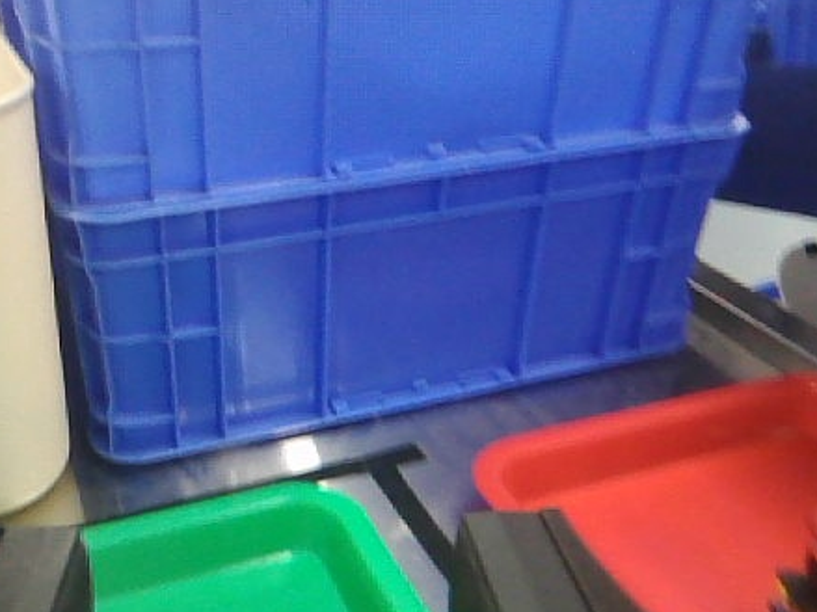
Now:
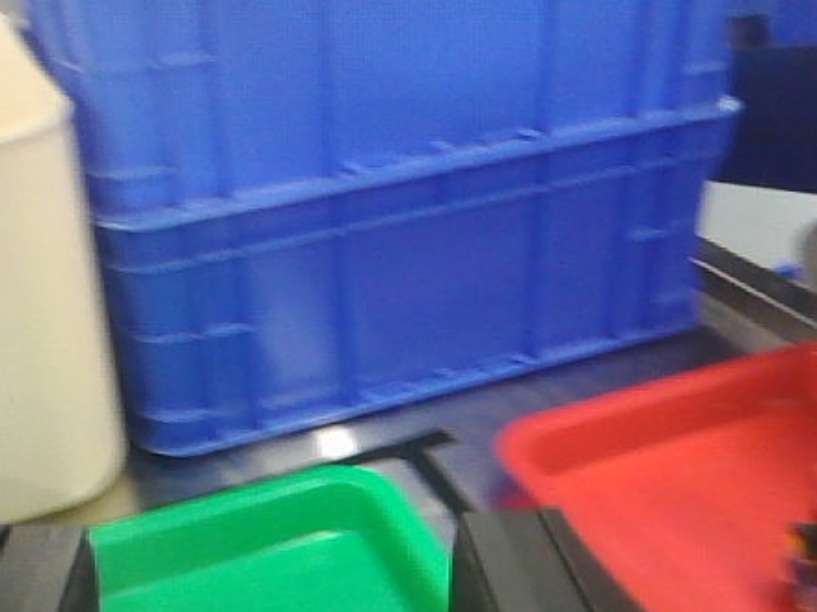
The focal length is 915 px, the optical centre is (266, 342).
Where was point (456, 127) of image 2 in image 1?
[453, 130]
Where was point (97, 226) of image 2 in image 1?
[59, 215]
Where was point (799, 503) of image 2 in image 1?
[784, 546]
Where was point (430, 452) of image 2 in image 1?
[399, 471]
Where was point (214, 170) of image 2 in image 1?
[193, 162]
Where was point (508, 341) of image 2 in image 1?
[493, 355]
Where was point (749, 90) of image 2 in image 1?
[753, 109]
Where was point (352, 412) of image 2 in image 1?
[323, 422]
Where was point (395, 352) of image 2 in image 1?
[373, 362]
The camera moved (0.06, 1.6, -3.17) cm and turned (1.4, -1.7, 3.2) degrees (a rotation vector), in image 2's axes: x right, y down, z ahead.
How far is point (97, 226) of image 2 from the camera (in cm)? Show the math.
Same point in image 1: (59, 215)
Lens distortion: small
Without the rotation = (59, 215) rotated by (-1.4, 1.7, -3.2) degrees = (82, 249)
Parallax in y = 249 - 226 = 23 px
Pixels from centre = 249 - 342 = -93 px
Depth = (focal length × move down - pixels from centre × move ahead) / parallax = (915 × 1.6 - (-93) × (-3.17)) / 23 = (1464 - 294.81) / 23 = 1169.19 / 23 = 50.8 cm
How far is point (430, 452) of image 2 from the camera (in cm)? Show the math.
Same point in image 1: (399, 471)
Lens distortion: small
Without the rotation = (399, 471) rotated by (-1.4, 1.7, -3.2) degrees = (435, 486)
Parallax in y = 486 - 452 = 34 px
Pixels from centre = 486 - 342 = 144 px
Depth = (focal length × move down - pixels from centre × move ahead) / parallax = (915 × 1.6 - 144 × (-3.17)) / 34 = (1464 - (-456.48)) / 34 = 1920.48 / 34 = 56.5 cm
